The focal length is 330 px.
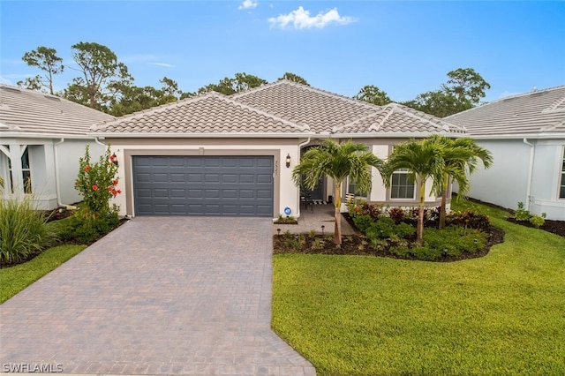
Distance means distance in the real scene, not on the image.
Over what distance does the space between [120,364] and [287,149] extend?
27.7 ft

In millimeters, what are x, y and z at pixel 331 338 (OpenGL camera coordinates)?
(717, -2201, -4871)

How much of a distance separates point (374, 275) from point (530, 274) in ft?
11.3

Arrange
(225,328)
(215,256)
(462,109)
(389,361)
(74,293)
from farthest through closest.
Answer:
(462,109) > (215,256) > (74,293) > (225,328) > (389,361)

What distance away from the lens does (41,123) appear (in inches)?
540

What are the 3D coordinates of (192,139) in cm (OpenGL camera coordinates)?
(-314, 172, -1167)

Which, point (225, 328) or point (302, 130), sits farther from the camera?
point (302, 130)

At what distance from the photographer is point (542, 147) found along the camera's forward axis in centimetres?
1216

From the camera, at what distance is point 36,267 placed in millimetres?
7621

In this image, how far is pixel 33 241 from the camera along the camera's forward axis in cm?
861

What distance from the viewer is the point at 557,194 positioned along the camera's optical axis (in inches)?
467

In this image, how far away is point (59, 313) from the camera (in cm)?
562

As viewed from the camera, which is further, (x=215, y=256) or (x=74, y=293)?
(x=215, y=256)

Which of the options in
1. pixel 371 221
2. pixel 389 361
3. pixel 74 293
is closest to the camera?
pixel 389 361

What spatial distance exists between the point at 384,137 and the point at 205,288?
27.4 ft

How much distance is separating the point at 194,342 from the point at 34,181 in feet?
40.1

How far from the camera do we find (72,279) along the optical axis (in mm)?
7023

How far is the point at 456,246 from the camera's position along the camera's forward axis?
8.90m

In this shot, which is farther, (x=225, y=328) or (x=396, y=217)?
(x=396, y=217)

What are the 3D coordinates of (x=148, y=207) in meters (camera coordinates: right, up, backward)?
(-4.88, -0.72, -12.14)

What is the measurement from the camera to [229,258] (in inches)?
326

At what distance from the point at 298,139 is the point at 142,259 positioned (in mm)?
6346

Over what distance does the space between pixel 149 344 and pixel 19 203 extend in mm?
6737
